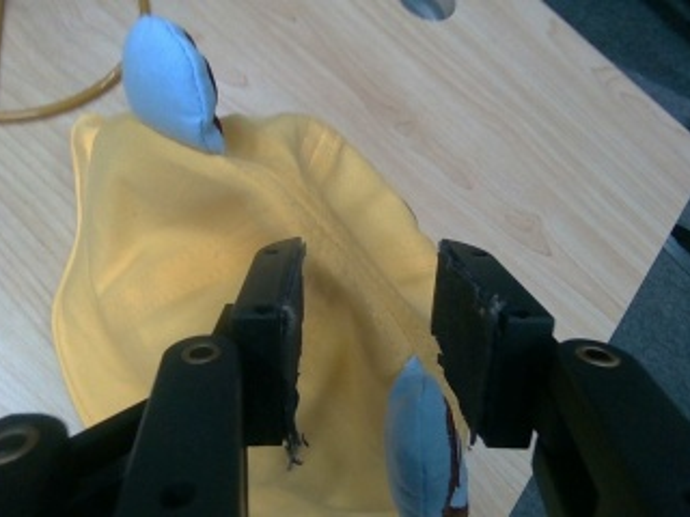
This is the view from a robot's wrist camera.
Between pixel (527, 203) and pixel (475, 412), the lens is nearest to pixel (475, 412).
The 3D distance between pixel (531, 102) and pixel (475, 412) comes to 323 millimetres.
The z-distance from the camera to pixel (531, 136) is 340 millimetres.
